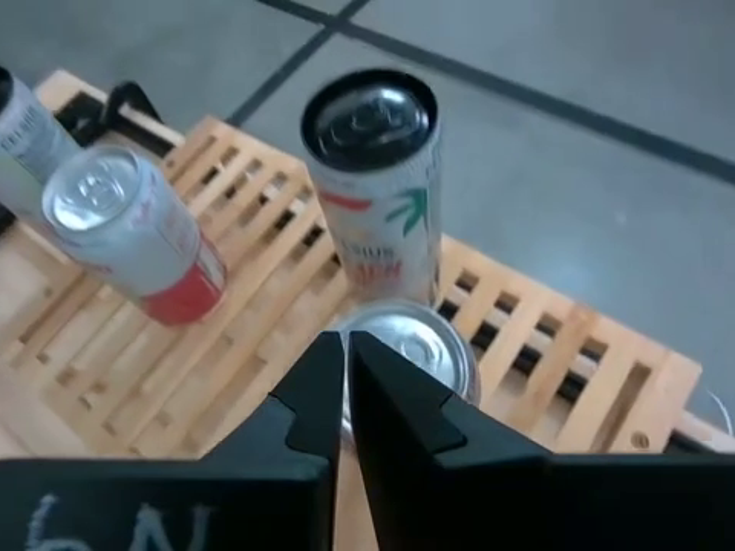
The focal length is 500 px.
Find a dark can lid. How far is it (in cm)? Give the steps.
Pixel: (371, 114)
Edge pixels: (302, 120), (437, 120)
Apparent size = 437 − 302 = 135 px
True size ≈ 5.4 cm
Distance = focal length × true size / apparent size = 500 × 5.4 / 135 = 20.0 cm
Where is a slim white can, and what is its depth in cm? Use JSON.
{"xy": [9, 153], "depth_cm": 25.5}
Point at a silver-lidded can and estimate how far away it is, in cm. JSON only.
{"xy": [401, 322], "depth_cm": 19.0}
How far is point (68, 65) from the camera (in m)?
2.22
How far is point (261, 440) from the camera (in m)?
0.06
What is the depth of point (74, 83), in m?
0.75
